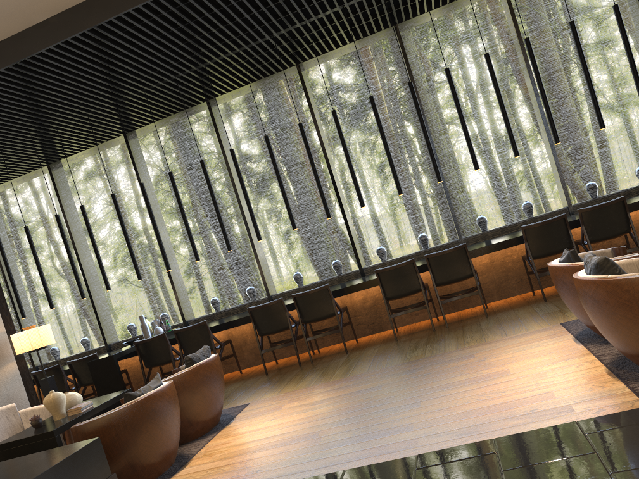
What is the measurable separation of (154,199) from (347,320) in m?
4.09

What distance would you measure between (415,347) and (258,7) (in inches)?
163

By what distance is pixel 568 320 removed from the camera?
4747 mm

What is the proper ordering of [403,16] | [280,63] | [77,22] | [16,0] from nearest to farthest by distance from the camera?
[16,0] → [77,22] → [403,16] → [280,63]

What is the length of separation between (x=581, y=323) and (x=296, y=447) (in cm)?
253

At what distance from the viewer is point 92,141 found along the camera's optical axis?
888cm

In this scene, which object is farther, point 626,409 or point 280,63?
point 280,63

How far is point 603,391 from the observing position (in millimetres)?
2978

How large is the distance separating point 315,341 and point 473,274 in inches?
82.9

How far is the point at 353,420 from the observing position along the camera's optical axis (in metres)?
3.81

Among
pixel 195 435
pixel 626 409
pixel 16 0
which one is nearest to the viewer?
pixel 626 409

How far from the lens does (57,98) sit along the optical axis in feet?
22.7

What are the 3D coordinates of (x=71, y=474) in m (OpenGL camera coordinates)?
(-1.34, -1.27, -2.96)

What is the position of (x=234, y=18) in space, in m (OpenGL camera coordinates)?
(-0.97, 2.51, -6.53)

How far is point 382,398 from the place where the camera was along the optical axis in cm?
412

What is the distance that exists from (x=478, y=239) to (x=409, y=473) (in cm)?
571

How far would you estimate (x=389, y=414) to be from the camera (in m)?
3.71

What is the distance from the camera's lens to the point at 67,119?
25.3 feet

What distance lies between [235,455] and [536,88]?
6290mm

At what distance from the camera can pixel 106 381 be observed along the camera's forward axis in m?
6.71

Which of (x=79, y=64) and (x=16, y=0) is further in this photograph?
(x=79, y=64)

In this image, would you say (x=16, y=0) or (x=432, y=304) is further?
(x=432, y=304)

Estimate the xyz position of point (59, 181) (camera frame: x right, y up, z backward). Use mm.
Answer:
(-4367, 972, -9481)
